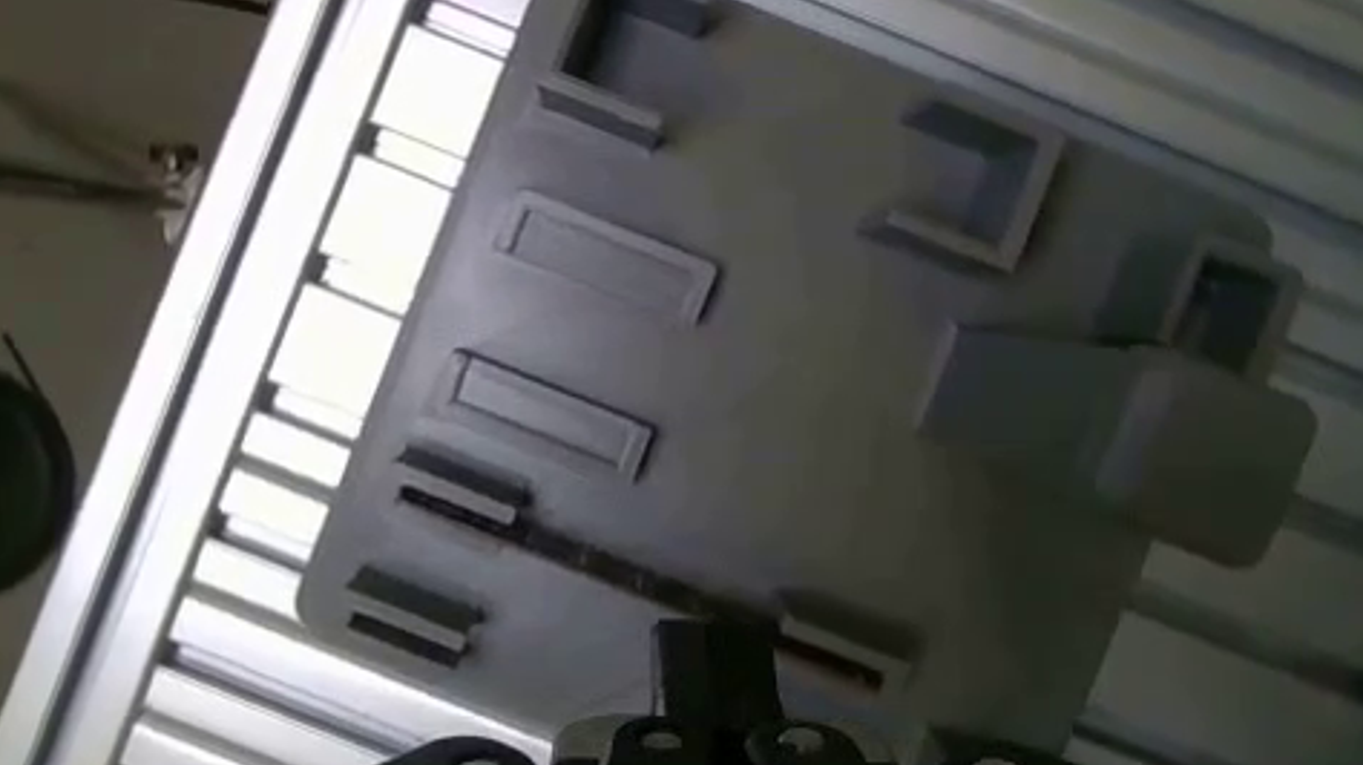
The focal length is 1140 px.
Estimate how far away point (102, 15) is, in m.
1.129
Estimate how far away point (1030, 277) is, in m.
0.313
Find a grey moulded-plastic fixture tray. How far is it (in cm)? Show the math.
Pixel: (800, 343)
Opposite edges: (423, 280), (1138, 566)
Span in pixels = √((1138 - 423)² + (566 - 280)²) = 770 px
True span ≈ 21.5 cm
Distance from the camera = focal length × true span / span in pixels = 1140 × 21.5 / 770 = 31.8 cm
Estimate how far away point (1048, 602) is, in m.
0.317
